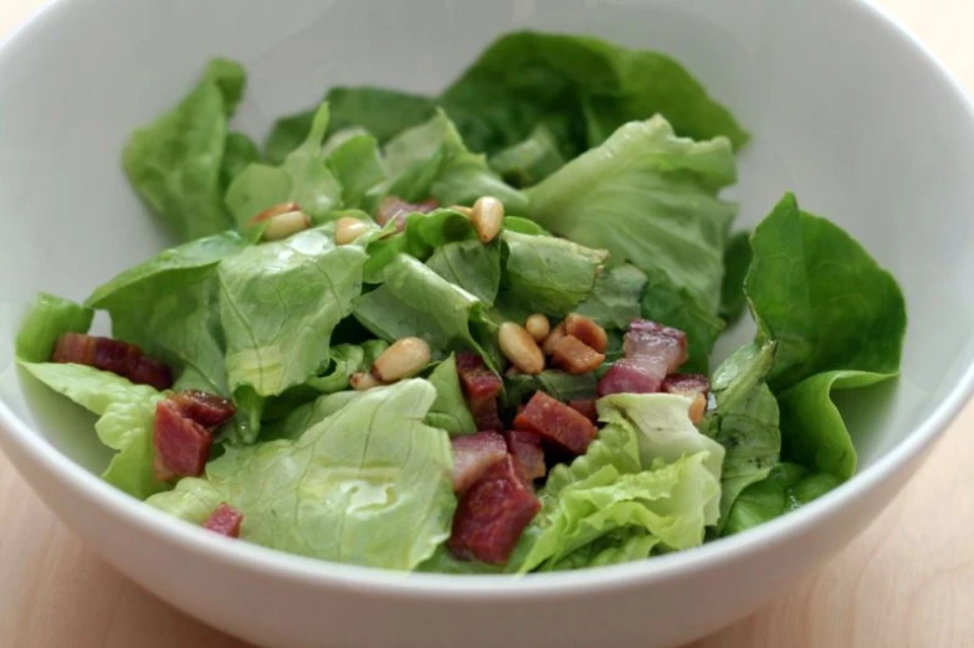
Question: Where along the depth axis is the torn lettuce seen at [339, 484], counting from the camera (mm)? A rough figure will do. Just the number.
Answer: 323

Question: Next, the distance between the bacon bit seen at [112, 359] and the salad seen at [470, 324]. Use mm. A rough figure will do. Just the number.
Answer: 73

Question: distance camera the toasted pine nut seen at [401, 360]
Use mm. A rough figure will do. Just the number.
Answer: 343

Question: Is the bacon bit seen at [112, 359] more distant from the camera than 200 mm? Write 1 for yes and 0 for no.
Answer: 1

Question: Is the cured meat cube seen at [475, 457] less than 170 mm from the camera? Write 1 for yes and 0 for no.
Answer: 0

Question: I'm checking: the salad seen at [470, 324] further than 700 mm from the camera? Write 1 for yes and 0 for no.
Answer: 0

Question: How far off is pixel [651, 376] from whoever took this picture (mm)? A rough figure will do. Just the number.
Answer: 350

